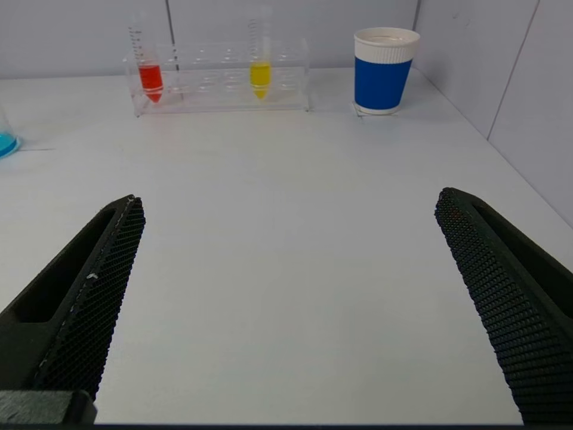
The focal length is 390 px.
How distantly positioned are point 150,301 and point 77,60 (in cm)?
56.0

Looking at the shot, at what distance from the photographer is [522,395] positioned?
8.5 centimetres

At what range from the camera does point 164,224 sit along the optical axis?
338 millimetres

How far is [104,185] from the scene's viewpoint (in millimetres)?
386

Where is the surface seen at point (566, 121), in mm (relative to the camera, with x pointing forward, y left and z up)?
(342, -235, 78)

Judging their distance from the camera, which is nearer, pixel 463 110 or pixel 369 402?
pixel 369 402

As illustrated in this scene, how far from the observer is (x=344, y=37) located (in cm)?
65.5

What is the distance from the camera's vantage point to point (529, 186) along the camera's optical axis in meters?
0.387

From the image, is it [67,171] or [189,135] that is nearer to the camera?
[67,171]

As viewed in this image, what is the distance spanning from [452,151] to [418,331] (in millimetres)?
254

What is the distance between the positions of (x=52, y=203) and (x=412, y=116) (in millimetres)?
434

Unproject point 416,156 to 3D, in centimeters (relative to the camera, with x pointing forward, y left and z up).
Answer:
(43.3, -14.0, 6.4)

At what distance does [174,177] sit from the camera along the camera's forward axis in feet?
1.300

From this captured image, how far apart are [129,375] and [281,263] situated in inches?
5.18

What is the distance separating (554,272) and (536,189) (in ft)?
1.129

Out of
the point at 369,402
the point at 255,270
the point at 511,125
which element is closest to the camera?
the point at 369,402

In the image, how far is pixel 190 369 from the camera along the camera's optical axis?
0.752 ft

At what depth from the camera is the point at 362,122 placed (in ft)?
1.634

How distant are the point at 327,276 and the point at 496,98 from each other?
0.305m

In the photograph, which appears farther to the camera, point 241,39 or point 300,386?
point 241,39

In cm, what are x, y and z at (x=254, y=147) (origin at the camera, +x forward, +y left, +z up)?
(44.7, 3.8, 7.7)

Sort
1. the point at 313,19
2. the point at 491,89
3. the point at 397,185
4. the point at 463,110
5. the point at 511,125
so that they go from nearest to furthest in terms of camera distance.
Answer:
1. the point at 397,185
2. the point at 511,125
3. the point at 491,89
4. the point at 463,110
5. the point at 313,19

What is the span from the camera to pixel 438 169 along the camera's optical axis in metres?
0.411
